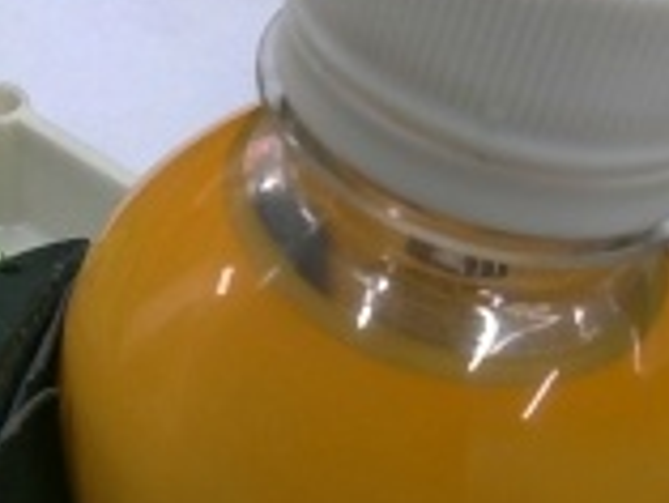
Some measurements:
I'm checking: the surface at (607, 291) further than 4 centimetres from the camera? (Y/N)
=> Y.
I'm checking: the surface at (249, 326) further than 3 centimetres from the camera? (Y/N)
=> Y.
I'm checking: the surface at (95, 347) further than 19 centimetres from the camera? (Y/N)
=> N.
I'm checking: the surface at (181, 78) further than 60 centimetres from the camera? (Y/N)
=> N.
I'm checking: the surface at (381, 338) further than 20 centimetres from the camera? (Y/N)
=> N.
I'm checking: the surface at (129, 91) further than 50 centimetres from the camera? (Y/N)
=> N.
